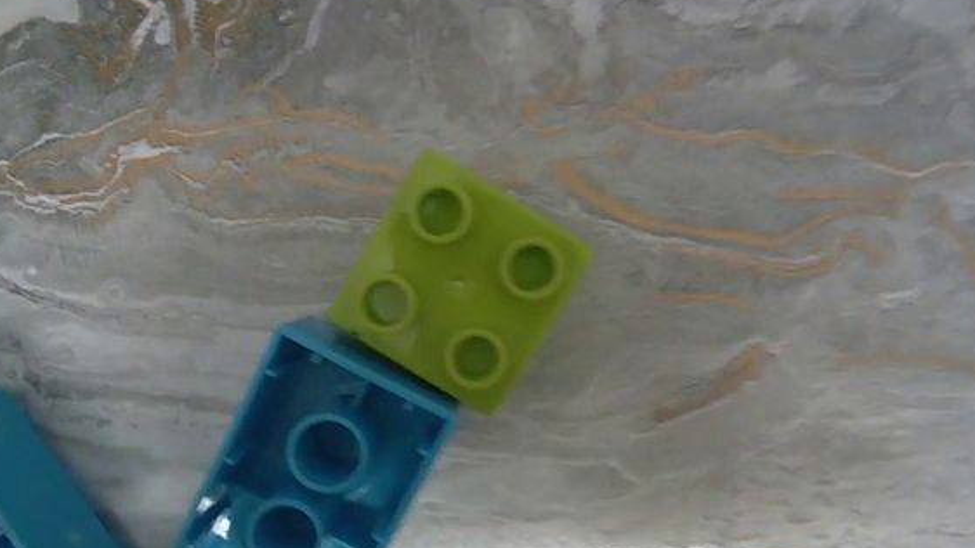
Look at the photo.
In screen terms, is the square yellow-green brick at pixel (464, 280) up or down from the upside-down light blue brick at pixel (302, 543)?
Up.

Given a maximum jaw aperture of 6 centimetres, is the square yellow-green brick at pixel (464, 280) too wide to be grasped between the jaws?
No.

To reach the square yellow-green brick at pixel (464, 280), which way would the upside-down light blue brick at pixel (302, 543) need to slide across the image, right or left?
Right.

